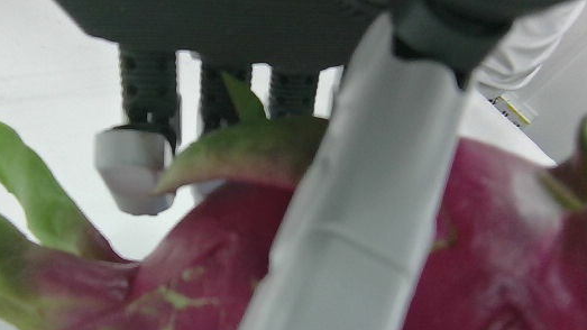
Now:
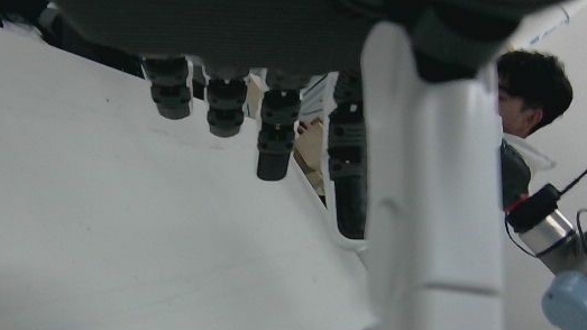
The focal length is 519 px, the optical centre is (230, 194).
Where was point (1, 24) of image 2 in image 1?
out of view
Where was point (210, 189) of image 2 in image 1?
out of view
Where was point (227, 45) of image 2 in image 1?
on the gripper
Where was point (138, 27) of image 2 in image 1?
on the gripper
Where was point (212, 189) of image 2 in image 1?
out of view
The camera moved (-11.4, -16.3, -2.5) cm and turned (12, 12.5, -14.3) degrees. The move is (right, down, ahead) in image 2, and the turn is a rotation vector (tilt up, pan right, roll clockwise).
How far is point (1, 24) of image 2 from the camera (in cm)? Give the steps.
Match in image 1: out of view, so can't triangulate
Estimated depth ≈ 74.7 cm
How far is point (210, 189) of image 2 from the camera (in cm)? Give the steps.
Match in image 1: out of view, so can't triangulate
Estimated depth ≈ 87.7 cm
